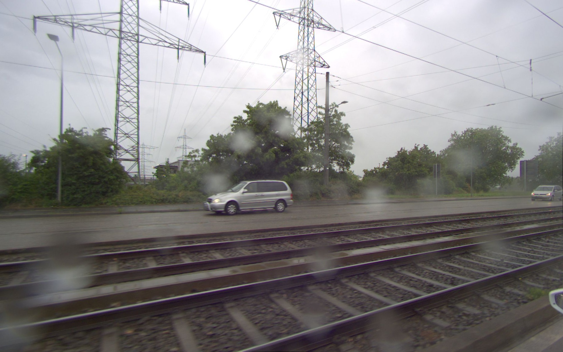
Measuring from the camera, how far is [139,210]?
15.9 meters

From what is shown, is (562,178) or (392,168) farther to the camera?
(562,178)

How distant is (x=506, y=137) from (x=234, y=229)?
8450cm

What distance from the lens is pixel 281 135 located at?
2262 cm

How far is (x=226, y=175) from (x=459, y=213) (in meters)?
15.9

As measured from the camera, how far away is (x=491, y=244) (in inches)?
293

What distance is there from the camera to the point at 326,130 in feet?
88.9

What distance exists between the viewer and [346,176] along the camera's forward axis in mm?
30554

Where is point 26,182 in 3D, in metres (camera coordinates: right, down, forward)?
(-14.32, 0.25, 16.08)

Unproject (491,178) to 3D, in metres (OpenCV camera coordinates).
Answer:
(48.40, 0.17, 67.16)

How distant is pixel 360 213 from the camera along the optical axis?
13.7 meters

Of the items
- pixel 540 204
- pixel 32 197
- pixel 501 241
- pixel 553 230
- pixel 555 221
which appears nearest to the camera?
pixel 501 241

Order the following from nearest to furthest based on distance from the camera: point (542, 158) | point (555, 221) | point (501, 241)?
point (501, 241), point (555, 221), point (542, 158)

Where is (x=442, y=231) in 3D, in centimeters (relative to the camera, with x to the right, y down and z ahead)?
(500, 162, 912)

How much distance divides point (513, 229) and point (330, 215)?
259 inches

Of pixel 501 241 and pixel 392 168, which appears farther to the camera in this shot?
pixel 392 168

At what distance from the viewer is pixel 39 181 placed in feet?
53.8

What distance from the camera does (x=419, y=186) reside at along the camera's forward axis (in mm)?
35492

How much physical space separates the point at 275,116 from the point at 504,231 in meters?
16.6

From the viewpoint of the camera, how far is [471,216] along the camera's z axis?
12.9 meters

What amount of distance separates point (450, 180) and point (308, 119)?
88.7 ft

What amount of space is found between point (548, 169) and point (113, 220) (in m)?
88.0

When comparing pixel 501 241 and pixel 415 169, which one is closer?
pixel 501 241
